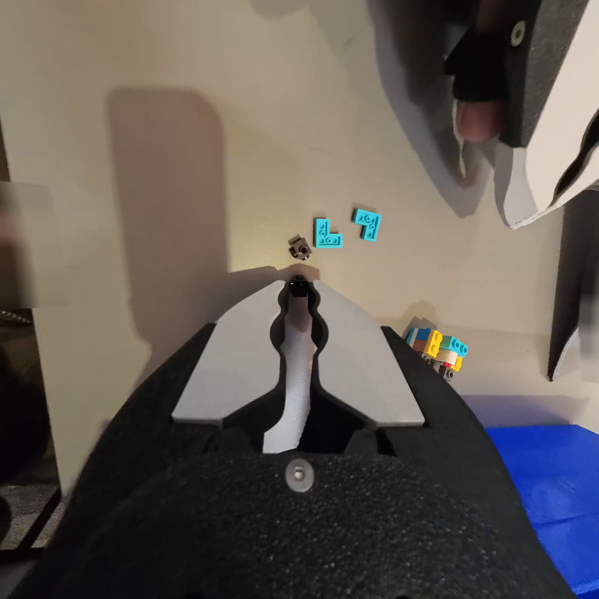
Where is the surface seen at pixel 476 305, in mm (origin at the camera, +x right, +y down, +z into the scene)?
(133, 4, 189)

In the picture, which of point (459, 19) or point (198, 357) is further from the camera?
point (459, 19)

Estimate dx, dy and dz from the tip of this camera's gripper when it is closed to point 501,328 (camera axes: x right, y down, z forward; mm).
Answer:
(162, 31, 57)

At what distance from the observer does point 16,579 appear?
0.23 meters

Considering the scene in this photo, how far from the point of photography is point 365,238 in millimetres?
149

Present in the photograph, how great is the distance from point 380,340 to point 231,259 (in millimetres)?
88

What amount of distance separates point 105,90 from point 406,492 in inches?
6.81

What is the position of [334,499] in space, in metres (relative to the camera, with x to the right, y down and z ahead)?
(0.007, 0.037, 0.047)

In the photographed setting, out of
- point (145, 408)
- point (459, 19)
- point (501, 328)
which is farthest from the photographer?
point (501, 328)

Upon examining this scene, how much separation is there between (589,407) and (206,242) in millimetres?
397

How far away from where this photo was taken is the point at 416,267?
0.551 ft

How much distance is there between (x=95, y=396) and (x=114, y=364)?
0.066 ft

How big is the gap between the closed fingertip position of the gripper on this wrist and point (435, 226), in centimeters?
9.9

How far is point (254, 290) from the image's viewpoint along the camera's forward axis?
0.14 m

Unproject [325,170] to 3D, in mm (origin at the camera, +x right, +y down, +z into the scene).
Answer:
(15, -71, 138)

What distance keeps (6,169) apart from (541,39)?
202 millimetres

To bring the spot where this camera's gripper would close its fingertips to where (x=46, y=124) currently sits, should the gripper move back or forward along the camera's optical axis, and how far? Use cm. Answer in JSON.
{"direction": "back", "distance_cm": 4.0}

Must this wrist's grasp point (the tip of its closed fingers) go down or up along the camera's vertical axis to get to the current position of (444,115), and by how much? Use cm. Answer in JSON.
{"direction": "up", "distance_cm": 10.1}

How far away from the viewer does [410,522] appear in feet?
0.14

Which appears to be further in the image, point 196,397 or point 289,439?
point 289,439

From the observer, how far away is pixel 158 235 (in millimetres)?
125

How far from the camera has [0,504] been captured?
0.14 metres

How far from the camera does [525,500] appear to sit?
0.14 m

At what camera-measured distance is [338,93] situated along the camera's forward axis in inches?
5.16

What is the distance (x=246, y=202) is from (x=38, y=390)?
148mm

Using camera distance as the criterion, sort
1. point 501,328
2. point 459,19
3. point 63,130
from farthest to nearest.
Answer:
point 501,328 → point 459,19 → point 63,130

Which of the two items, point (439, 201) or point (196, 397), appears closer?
point (196, 397)
